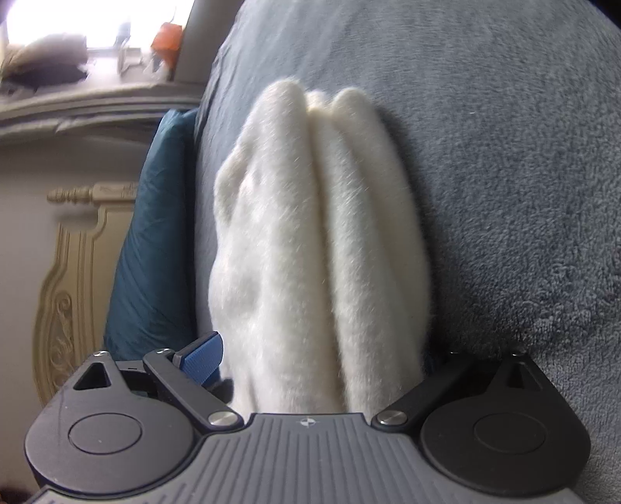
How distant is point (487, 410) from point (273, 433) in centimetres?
5.1

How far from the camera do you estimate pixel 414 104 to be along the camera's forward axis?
0.380 ft

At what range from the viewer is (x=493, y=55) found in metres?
0.073

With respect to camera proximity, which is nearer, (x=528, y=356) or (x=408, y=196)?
(x=528, y=356)

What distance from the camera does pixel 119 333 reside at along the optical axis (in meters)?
0.824

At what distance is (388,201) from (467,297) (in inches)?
2.05

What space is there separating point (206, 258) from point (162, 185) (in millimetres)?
335

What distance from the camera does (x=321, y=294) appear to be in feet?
0.360

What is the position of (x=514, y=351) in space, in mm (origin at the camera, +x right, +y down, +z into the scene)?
(76, 31, 84)

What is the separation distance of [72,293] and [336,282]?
1.550m

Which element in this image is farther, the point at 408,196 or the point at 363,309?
the point at 408,196

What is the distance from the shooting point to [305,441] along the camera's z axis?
0.054m

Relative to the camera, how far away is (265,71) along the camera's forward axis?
0.978ft

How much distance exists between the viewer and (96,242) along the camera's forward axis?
3.953 ft

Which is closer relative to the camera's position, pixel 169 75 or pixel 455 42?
pixel 455 42

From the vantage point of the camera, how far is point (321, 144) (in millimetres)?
126

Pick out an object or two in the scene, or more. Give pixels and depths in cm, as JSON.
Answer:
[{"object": "teal pillow", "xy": [155, 252], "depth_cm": 75.7}]

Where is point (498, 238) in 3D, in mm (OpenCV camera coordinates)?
(68, -10, 88)
